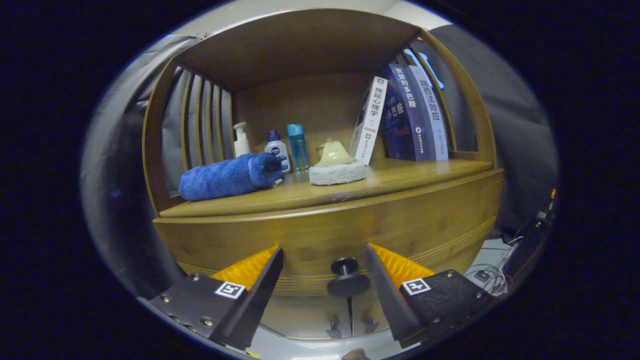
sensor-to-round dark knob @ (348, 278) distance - 11.4 centimetres
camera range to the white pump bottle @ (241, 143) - 39.6 centimetres
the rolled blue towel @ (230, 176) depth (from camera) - 20.4 centimetres
